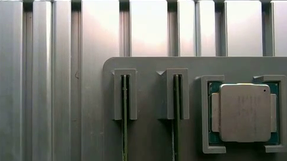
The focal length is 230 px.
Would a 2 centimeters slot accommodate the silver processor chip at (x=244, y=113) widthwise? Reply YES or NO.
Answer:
NO
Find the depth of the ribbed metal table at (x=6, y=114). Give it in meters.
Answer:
Its depth is about 0.187 meters.
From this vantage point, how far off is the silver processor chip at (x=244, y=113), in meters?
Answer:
Close to 0.168 meters.
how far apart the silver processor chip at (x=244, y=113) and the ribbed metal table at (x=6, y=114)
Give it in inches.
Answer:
Roughly 7.2 inches in a straight line.
